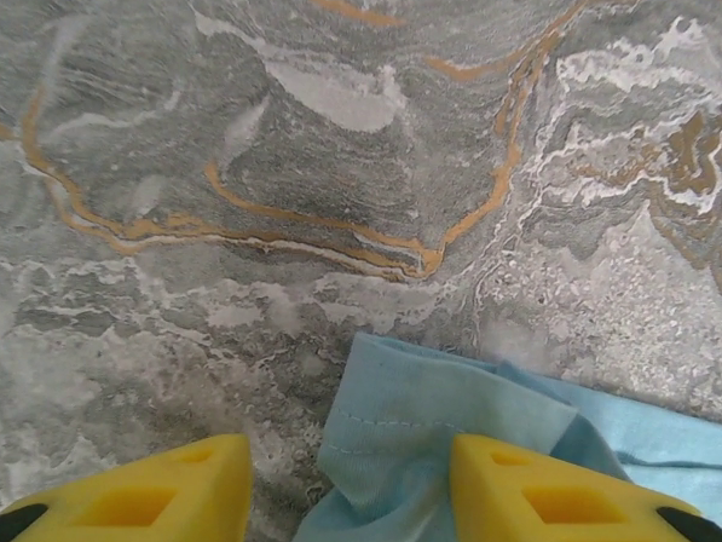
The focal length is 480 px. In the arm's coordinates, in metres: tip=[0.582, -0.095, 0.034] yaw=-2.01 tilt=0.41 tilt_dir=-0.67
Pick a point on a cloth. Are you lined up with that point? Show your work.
Cloth: pixel (405, 397)
Spot straight below the gripper: (349, 460)
Error right in the image ≈ 0.011 m
Error up in the image ≈ 0.013 m
Image right, in the arm's axes = (cos(yaw), sin(yaw)) = (cos(-2.01), sin(-2.01)) = (-0.425, -0.905)
Image up, in the arm's axes = (-sin(yaw), cos(yaw)) = (0.905, -0.425)
Move = error right * image right + error up * image up = 0.011 * (-0.425, -0.905) + 0.013 * (0.905, -0.425) = (0.007, -0.015) m
Target = tip + move = (0.582, -0.095) + (0.007, -0.015) = (0.589, -0.110) m
Distance to move = sqrt(0.007^2 + (-0.015)^2) = 0.017 m
Lined up (within 0.02 m)? 0.017 < 0.02, so yes
